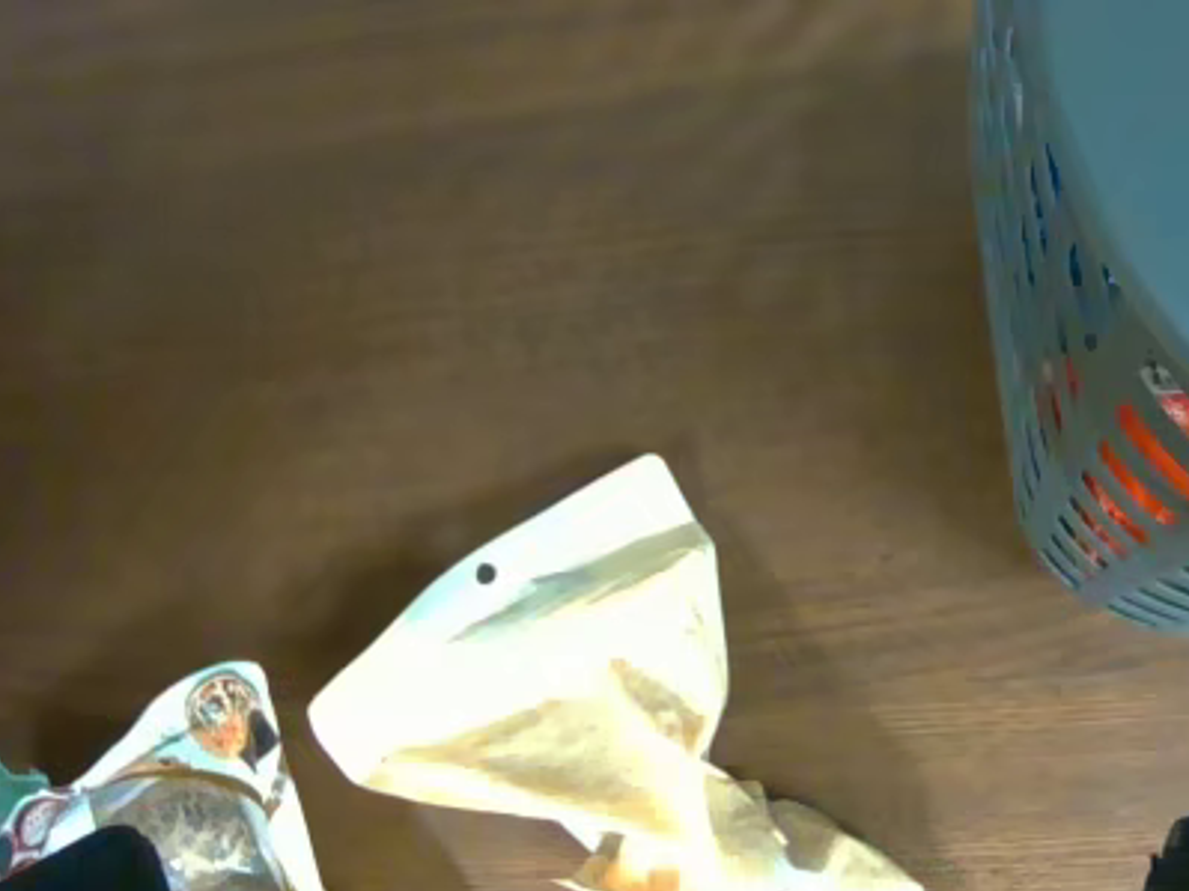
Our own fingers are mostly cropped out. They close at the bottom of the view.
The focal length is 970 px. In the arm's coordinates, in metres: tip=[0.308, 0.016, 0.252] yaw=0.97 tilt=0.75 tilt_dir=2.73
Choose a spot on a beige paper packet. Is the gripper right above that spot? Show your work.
Beige paper packet: at (531, 701)
Where the gripper would land: (795, 836)
Offset right in the picture ≈ -0.090 m
Offset up in the picture ≈ 0.043 m
Picture right, in the arm's axes = (cos(yaw), sin(yaw)) = (cos(0.97), sin(0.97)) = (0.565, 0.825)
Picture up, in the arm's axes = (-sin(yaw), cos(yaw)) = (-0.825, 0.565)
Move = offset right × picture right + offset up × picture up = -0.090 × (0.565, 0.825) + 0.043 × (-0.825, 0.565) = (-0.086, -0.050) m
Target = tip + move = (0.308, 0.016) + (-0.086, -0.050) = (0.222, -0.034) m
Length of the move = √((-0.086)² + (-0.050)²) = 0.099 m
Lined up (within 0.02 m)? 0.099 ≥ 0.02, so no
